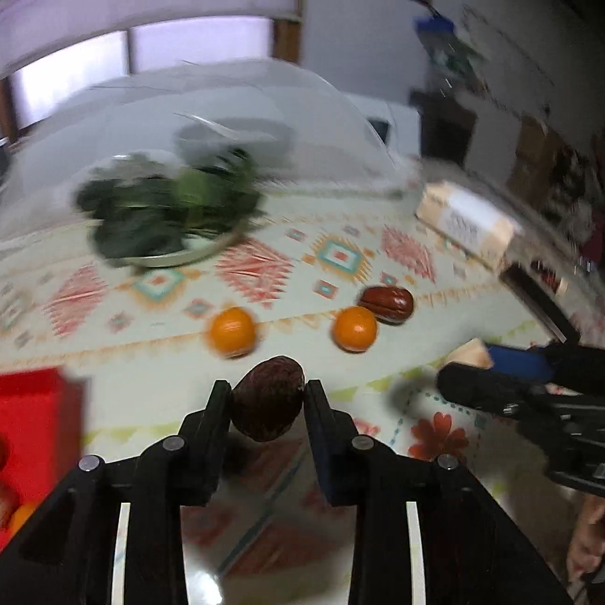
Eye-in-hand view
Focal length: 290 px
Q: Where in the image do you see a dark red fruit, and how far from the camera (in millimeters)?
A: (388, 304), 216mm
Q: Is the dark brown fruit at (267, 404)'s width under 50mm? Return a boolean.
A: true
Q: depth of the beige box at (467, 224)
A: about 293mm
